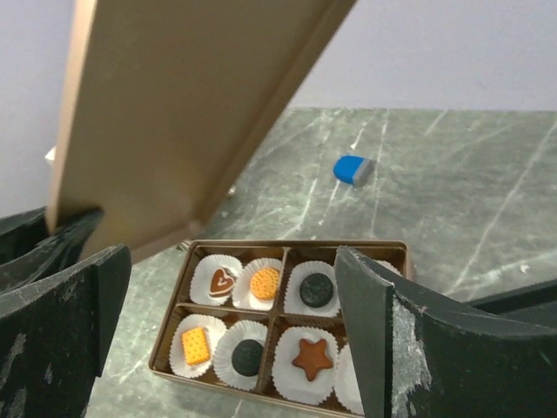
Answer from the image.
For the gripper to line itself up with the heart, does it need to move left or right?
left
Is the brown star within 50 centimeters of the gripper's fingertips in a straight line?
yes
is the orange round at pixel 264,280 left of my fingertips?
no
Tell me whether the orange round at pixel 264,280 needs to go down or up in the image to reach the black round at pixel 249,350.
down
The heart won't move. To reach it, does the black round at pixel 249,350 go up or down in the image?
up
